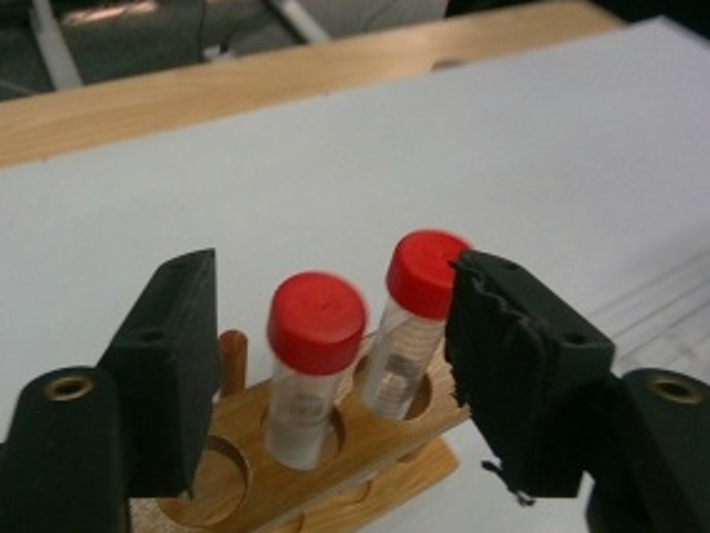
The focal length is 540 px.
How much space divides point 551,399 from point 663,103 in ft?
1.595

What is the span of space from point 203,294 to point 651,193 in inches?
15.04

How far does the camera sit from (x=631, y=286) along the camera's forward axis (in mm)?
332

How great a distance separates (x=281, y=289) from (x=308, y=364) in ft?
0.056

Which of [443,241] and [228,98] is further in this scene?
[228,98]

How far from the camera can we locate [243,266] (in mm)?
283

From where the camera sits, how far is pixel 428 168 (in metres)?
0.367

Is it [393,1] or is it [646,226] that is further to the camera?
[393,1]

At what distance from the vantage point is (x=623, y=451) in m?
0.068

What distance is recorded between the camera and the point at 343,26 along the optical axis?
177.7 centimetres

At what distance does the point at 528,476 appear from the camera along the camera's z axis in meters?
0.079

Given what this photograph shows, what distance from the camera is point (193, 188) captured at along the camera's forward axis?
31.3cm

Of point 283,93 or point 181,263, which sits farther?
point 283,93

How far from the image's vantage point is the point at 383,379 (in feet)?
0.488

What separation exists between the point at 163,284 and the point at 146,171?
0.251 meters

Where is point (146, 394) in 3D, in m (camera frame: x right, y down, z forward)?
(-0.029, 0.018, 0.072)

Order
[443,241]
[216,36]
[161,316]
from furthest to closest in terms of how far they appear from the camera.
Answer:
[216,36] > [443,241] > [161,316]

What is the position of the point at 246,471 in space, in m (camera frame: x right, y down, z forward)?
(-0.028, 0.052, 0.134)

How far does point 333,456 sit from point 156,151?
25.2 cm

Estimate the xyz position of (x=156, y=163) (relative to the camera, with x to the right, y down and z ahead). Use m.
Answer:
(-0.122, -0.063, 0.321)

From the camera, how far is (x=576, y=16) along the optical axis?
621mm

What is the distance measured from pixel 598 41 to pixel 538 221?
0.280 metres

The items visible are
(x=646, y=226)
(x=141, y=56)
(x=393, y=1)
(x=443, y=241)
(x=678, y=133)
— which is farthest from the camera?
(x=393, y=1)
